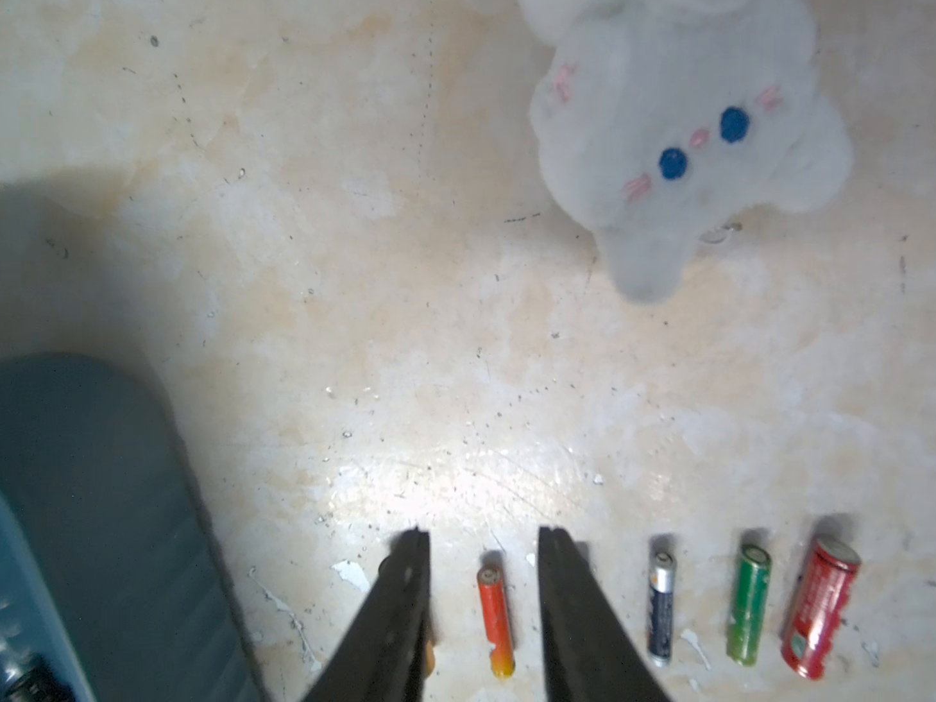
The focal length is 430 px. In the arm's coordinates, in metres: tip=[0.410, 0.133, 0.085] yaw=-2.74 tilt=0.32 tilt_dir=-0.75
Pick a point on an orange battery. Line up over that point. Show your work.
Orange battery: at (492, 575)
Going straight down, the gripper lands at: (501, 418)
Error right in the picture ≈ -0.002 m
Error up in the picture ≈ -0.061 m
Picture right, in the arm's axes = (cos(yaw), sin(yaw)) = (cos(-2.74), sin(-2.74)) = (-0.920, -0.391)
Picture up, in the arm's axes = (-sin(yaw), cos(yaw)) = (0.391, -0.920)
Move = error right * picture right + error up * picture up = -0.002 * (-0.920, -0.391) + (-0.061) * (0.391, -0.920) = (-0.022, 0.057) m
Goal = tip + move = (0.410, 0.133) + (-0.022, 0.057) = (0.388, 0.190) m
Distance to move = sqrt((-0.022)^2 + 0.057^2) = 0.061 m
Lined up before the move (within 0.02 m)? 0.061 >= 0.02, so no
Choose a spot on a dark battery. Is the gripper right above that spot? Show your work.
Dark battery: at (663, 561)
Going straight down, the gripper lands at: (501, 418)
Error right in the picture ≈ 0.062 m
Error up in the picture ≈ -0.047 m
Picture right, in the arm's axes = (cos(yaw), sin(yaw)) = (cos(-2.74), sin(-2.74)) = (-0.920, -0.391)
Picture up, in the arm's axes = (-sin(yaw), cos(yaw)) = (0.391, -0.920)
Move = error right * picture right + error up * picture up = 0.062 * (-0.920, -0.391) + (-0.047) * (0.391, -0.920) = (-0.075, 0.019) m
Goal = tip + move = (0.410, 0.133) + (-0.075, 0.019) = (0.335, 0.152) m
Distance to move = sqrt((-0.075)^2 + 0.019^2) = 0.077 m
Lined up (within 0.02 m)? 0.077 >= 0.02, so no
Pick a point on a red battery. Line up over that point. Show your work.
Red battery: at (834, 564)
Going straight down, the gripper lands at: (501, 418)
Error right in the picture ≈ 0.117 m
Error up in the picture ≈ -0.040 m
Picture right, in the arm's axes = (cos(yaw), sin(yaw)) = (cos(-2.74), sin(-2.74)) = (-0.920, -0.391)
Picture up, in the arm's axes = (-sin(yaw), cos(yaw)) = (0.391, -0.920)
Move = error right * picture right + error up * picture up = 0.117 * (-0.920, -0.391) + (-0.040) * (0.391, -0.920) = (-0.123, -0.009) m
Goal = tip + move = (0.410, 0.133) + (-0.123, -0.009) = (0.287, 0.124) m
Distance to move = sqrt((-0.123)^2 + (-0.009)^2) = 0.123 m
Lined up before the move (within 0.02 m)? 0.123 >= 0.02, so no
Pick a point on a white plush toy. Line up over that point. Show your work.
White plush toy: at (684, 120)
Going straight down, the gripper lands at: (501, 418)
Error right in the picture ≈ 0.044 m
Error up in the picture ≈ 0.091 m
Picture right, in the arm's axes = (cos(yaw), sin(yaw)) = (cos(-2.74), sin(-2.74)) = (-0.920, -0.391)
Picture up, in the arm's axes = (-sin(yaw), cos(yaw)) = (0.391, -0.920)
Move = error right * picture right + error up * picture up = 0.044 * (-0.920, -0.391) + 0.091 * (0.391, -0.920) = (-0.005, -0.101) m
Goal = tip + move = (0.410, 0.133) + (-0.005, -0.101) = (0.405, 0.032) m
Distance to move = sqrt((-0.005)^2 + (-0.101)^2) = 0.101 m
Lined up before the move (within 0.02 m)? 0.101 >= 0.02, so no
